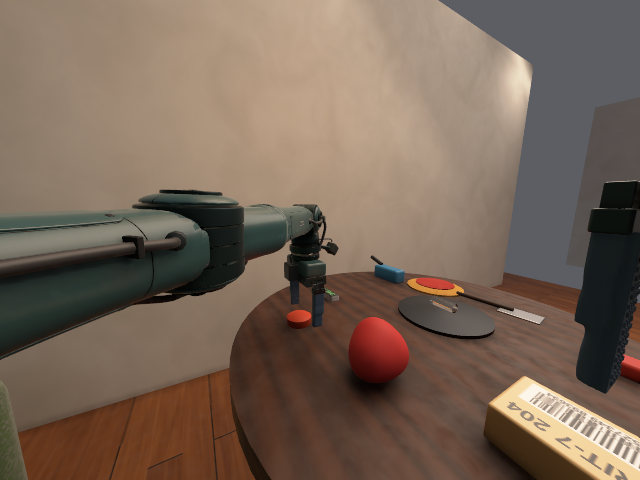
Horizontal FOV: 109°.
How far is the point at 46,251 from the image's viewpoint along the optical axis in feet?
0.309

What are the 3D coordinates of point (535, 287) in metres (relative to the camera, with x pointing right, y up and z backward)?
(2.841, -0.626, -3.024)

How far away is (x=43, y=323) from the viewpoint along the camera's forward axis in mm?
94

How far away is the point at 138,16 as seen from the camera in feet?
3.405

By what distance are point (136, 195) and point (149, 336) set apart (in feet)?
2.456

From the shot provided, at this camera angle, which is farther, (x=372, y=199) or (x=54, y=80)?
(x=372, y=199)

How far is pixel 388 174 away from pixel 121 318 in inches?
77.35

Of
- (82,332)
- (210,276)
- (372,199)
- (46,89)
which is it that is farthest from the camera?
(372,199)

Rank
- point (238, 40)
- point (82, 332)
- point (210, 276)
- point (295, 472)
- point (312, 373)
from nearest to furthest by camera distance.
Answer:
point (210, 276)
point (295, 472)
point (312, 373)
point (82, 332)
point (238, 40)

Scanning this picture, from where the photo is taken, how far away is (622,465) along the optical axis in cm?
21.7

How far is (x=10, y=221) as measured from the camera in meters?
0.092

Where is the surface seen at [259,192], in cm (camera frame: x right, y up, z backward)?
(-37.1, 29.1, -140.7)

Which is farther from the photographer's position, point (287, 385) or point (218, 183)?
point (218, 183)

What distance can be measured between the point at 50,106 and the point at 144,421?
146.5 centimetres

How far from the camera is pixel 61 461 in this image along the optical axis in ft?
3.067

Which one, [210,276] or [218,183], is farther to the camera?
[218,183]

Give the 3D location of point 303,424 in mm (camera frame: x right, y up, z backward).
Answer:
(-22, -246, -306)

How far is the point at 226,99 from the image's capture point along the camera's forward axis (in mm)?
1251

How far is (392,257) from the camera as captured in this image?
80.44 inches

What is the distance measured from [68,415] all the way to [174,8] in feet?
6.679

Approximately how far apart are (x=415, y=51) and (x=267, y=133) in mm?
1452

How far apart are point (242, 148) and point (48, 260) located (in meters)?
1.391

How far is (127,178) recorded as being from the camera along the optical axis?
1101 millimetres
